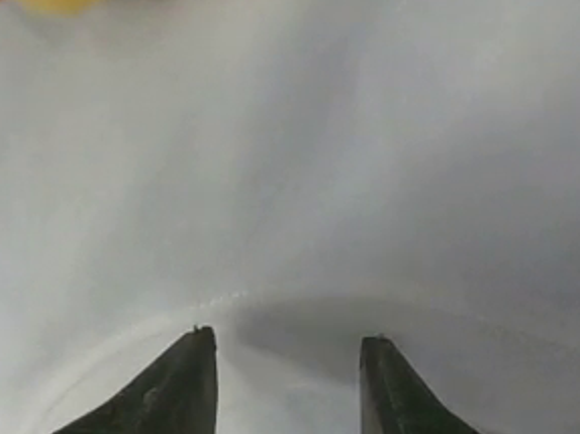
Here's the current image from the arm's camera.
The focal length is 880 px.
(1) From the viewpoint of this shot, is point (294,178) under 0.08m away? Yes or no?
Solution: no
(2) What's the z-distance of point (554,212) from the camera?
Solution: 0.130m
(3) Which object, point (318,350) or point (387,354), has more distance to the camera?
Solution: point (318,350)
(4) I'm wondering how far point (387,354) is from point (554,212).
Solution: 0.033m
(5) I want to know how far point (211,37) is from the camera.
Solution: 0.131m
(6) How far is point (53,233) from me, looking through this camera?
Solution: 0.160m
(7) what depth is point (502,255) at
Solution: 0.137m
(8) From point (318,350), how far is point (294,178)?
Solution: 0.034m
